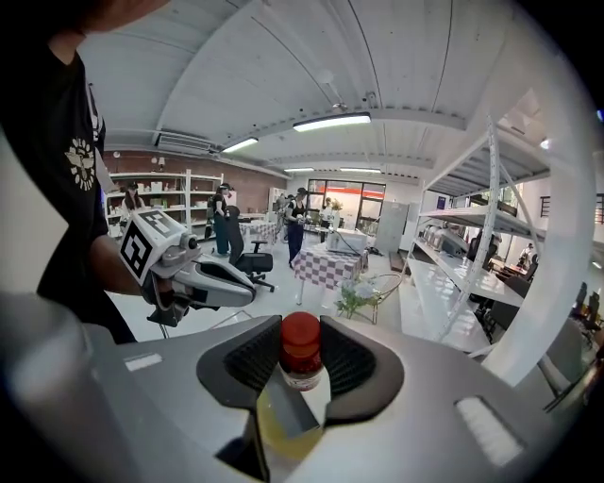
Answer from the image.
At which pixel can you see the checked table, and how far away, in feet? (326, 262), 4.7 ft
